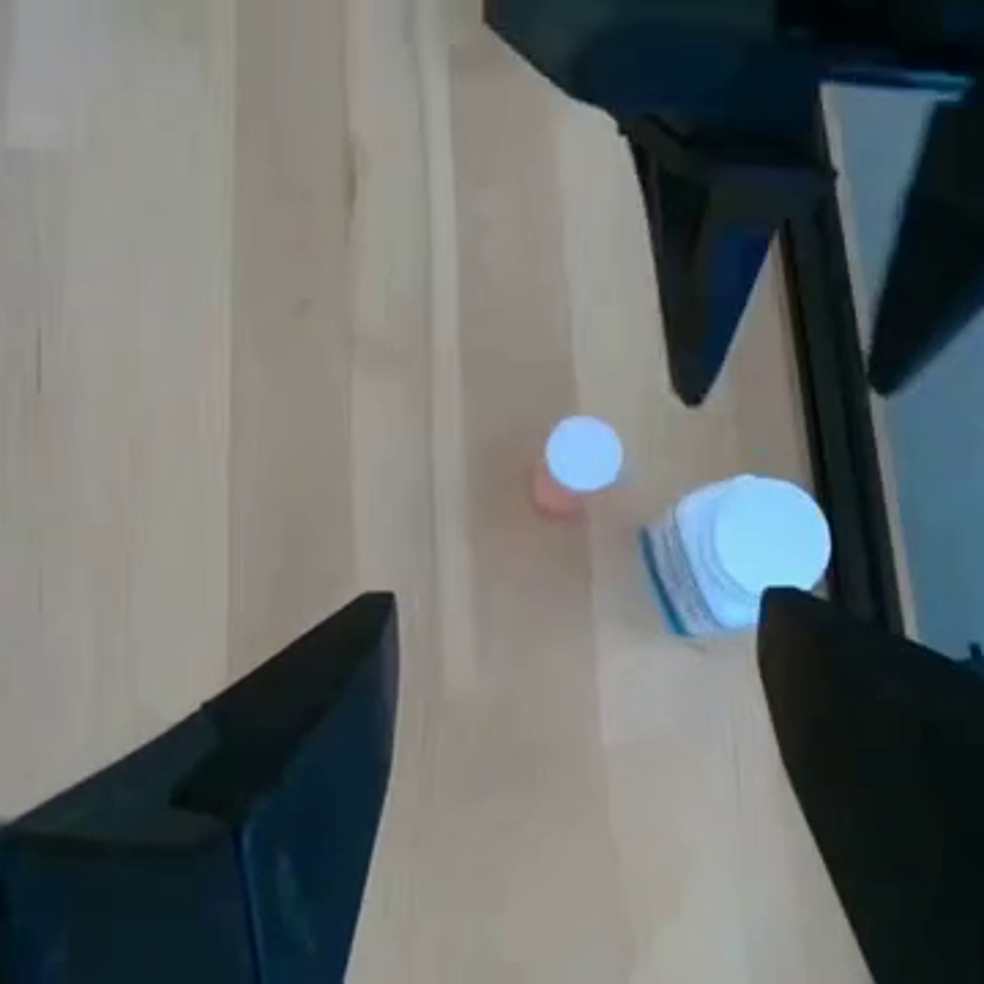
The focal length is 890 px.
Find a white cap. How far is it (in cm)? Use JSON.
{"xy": [580, 452], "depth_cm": 30.5}
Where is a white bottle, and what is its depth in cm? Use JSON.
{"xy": [739, 542], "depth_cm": 28.0}
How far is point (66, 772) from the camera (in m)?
0.319
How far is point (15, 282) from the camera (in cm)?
35.8
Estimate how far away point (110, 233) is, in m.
0.368
